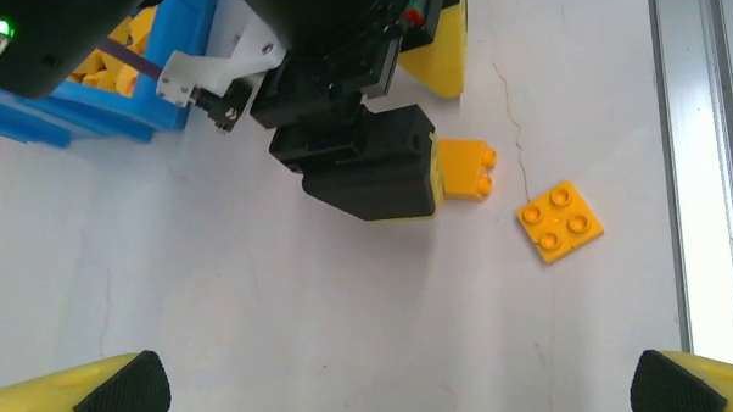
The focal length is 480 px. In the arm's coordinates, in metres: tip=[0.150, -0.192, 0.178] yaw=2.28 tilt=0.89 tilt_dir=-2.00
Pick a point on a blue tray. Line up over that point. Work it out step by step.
Blue tray: at (77, 111)
Going straight down, the gripper lands at: (557, 369)
Offset right in the picture ≈ -0.327 m
Offset up in the picture ≈ 0.192 m
Picture right, in the arm's axes = (cos(yaw), sin(yaw)) = (cos(2.28), sin(2.28)) = (-0.651, 0.759)
Picture up, in the arm's axes = (-sin(yaw), cos(yaw)) = (-0.759, -0.651)
Move = offset right · picture right + offset up · picture up = -0.327 · (-0.651, 0.759) + 0.192 · (-0.759, -0.651) = (0.067, -0.373) m
Target = tip + move = (0.150, -0.192) + (0.067, -0.373) = (0.217, -0.565) m
Length of the move = √(0.067² + (-0.373)²) = 0.379 m
Lined up before the move (within 0.02 m)? 0.379 ≥ 0.02, so no
